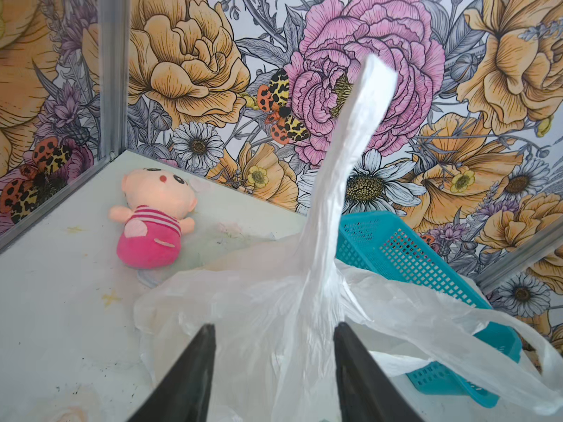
Relative to the camera, the spot at pixel 274,236 sits at a depth of 56 cm.
The spot at pixel 400,127 lies at roughly 56 cm from the camera.
Measured from the camera, the spot at pixel 175,151 is 60 cm away.
Out of the spot at pixel 540,30 and the spot at pixel 4,70, the one further from the camera is the spot at pixel 540,30.
The spot at pixel 5,345 sits 25 cm from the camera.
The depth of the spot at pixel 216,164 is 62 cm.
